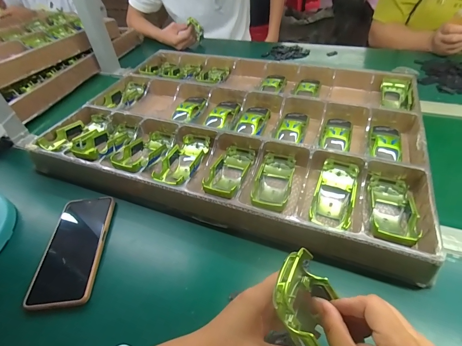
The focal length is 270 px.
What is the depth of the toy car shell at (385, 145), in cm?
46.6
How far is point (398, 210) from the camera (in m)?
0.35
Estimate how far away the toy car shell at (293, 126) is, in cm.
51.2
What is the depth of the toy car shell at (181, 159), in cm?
46.5
